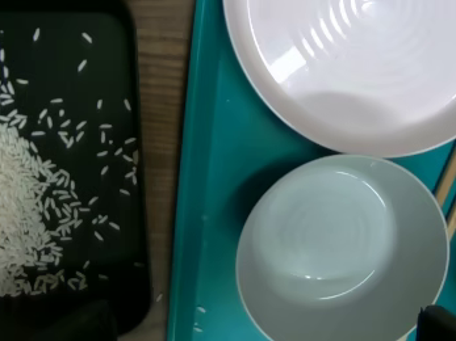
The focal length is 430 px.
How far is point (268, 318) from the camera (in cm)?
24.3
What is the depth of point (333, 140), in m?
0.250
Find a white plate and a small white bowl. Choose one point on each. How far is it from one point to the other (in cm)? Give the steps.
White plate: pixel (381, 21), depth ≈ 25.4 cm
Small white bowl: pixel (343, 243), depth ≈ 27.5 cm
Difference across the image ≈ 13.7 cm
Depth difference = 27.5 - 25.4 = 2.1 cm
Distance = √(difference across the image² + depth difference²) = √(13.7² + 2.1²) = 13.9 cm
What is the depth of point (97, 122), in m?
0.246
